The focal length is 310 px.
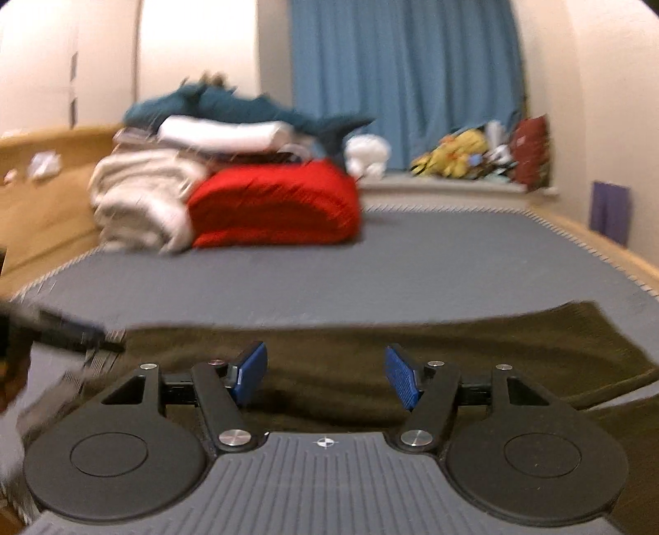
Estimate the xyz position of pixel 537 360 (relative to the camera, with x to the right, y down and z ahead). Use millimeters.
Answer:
(275, 106, 330)

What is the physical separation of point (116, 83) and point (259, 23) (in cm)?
85.9

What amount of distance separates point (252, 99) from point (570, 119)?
4.859 ft

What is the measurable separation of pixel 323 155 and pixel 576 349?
39.78 inches

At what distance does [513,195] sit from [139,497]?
5.221 feet

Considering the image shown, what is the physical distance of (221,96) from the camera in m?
1.053

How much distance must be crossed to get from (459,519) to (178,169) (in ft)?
3.942

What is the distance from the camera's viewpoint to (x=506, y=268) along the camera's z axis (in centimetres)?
71.8

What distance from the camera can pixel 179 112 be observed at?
41.26 inches

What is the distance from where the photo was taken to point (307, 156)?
1017 millimetres

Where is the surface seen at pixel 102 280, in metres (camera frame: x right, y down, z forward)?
(-0.781, 0.003, 0.847)

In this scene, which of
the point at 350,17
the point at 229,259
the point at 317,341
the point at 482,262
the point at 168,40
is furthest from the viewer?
the point at 350,17

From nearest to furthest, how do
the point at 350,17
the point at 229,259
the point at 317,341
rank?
the point at 317,341
the point at 229,259
the point at 350,17

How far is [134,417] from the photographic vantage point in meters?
0.058

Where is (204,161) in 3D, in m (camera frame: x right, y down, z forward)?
(-0.472, -0.445, 1.030)

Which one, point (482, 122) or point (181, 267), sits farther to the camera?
point (482, 122)

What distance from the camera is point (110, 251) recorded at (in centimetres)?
114.4

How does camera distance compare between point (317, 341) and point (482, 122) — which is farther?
point (482, 122)

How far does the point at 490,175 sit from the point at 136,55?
85.98 inches

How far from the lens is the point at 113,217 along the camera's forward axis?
102.8cm

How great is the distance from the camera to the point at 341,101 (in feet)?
5.844

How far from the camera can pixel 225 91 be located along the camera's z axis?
42.72 inches

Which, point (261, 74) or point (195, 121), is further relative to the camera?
point (261, 74)
